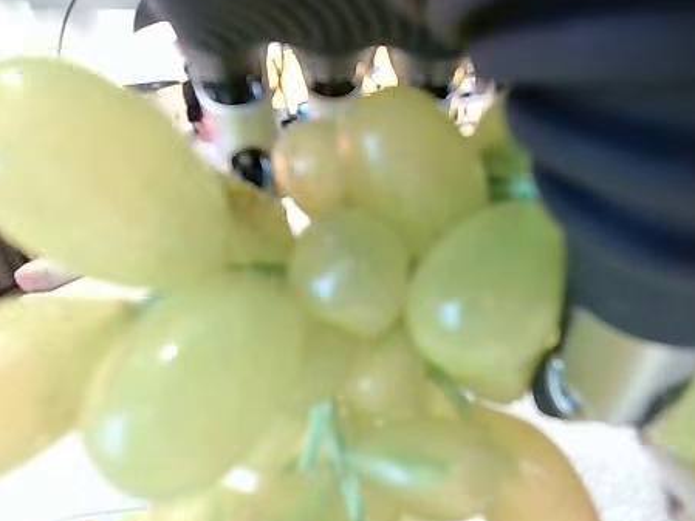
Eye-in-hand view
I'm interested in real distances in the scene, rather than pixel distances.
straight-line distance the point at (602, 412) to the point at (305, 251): 5.8 cm
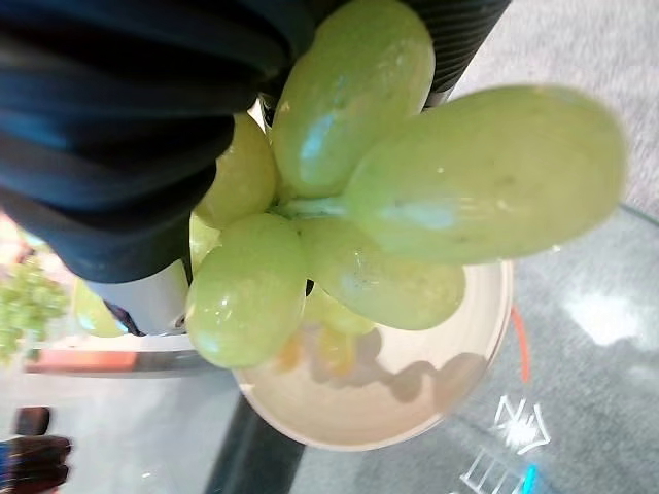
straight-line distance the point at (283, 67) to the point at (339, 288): 5.4 cm
